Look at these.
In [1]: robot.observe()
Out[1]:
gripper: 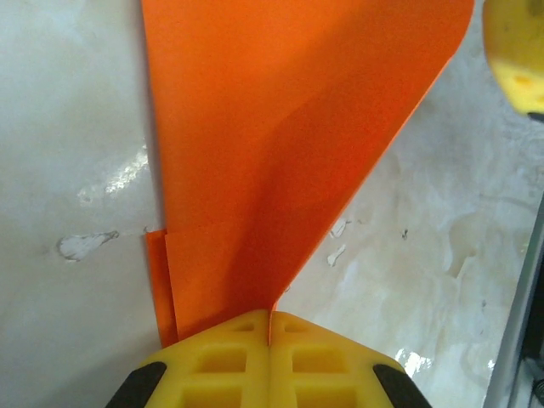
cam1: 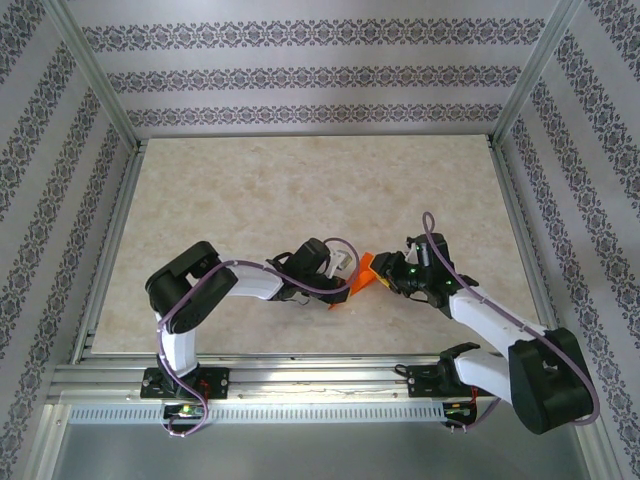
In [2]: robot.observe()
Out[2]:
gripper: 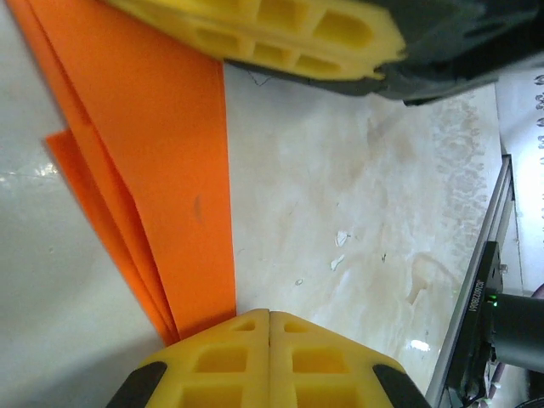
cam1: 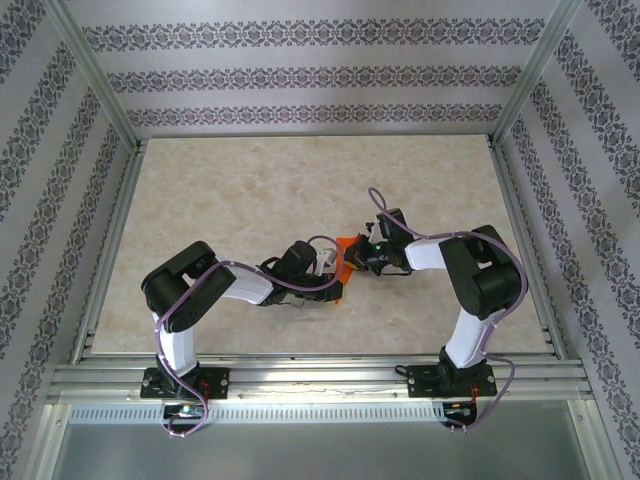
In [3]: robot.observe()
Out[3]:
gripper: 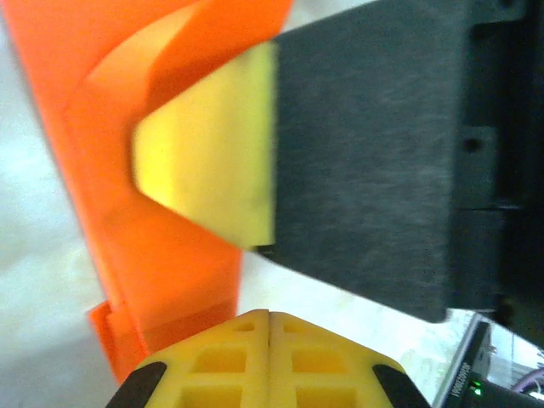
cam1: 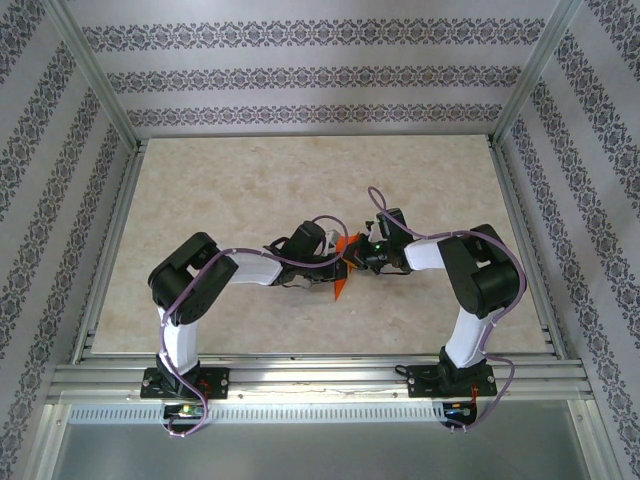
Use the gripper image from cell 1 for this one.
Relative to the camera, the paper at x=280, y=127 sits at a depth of 10.6 cm.
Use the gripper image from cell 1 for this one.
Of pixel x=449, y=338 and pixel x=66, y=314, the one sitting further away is pixel x=449, y=338.
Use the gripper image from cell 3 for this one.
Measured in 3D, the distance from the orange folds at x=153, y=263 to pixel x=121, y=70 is 4.6 cm.
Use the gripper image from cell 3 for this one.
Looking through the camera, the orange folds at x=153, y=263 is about 8.6 cm away.
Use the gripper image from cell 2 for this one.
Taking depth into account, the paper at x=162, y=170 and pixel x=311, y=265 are 6.7 cm apart.
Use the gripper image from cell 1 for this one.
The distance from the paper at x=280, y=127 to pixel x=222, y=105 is 2.1 cm.
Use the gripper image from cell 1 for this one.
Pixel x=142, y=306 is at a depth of 7.9 cm.
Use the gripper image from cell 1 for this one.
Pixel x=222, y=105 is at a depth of 9.5 cm.
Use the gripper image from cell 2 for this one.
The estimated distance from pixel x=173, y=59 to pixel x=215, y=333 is 6.6 cm.
